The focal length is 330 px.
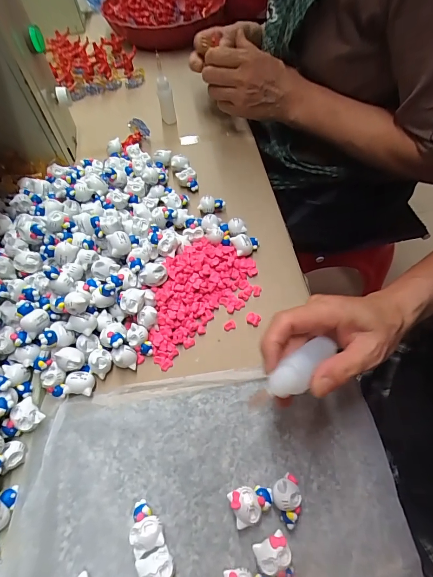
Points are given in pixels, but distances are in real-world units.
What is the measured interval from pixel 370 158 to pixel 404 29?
15.3cm

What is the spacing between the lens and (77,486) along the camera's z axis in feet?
0.943

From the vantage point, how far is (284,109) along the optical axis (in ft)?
1.491

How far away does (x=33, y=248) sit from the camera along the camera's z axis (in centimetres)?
36.7

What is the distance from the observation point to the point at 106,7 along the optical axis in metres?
0.658

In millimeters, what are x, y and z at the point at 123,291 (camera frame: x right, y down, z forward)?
(-95, 3, 344)

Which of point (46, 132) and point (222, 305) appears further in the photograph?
point (46, 132)

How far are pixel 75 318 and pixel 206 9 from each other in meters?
0.646

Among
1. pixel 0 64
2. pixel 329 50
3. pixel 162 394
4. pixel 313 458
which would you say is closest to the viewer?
pixel 313 458

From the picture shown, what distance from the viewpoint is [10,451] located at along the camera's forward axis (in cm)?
27.8

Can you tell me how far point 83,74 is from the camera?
576 millimetres

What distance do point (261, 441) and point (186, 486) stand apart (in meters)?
0.074

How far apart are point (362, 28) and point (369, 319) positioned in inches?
12.42

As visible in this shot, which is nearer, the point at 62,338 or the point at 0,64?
the point at 62,338

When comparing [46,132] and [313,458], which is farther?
[46,132]

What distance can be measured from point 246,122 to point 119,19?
0.404 m

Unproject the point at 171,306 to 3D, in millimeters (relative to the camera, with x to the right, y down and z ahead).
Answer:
(-46, 19, 344)

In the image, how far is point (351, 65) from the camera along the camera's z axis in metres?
0.399

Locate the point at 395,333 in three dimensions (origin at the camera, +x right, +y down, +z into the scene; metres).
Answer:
(0.136, 0.034, 0.254)

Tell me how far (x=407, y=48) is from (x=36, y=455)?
526mm

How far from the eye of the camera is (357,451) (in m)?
0.288

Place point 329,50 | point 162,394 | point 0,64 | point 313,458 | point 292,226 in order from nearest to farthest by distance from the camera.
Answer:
point 313,458
point 162,394
point 0,64
point 329,50
point 292,226

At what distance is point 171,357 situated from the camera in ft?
1.105
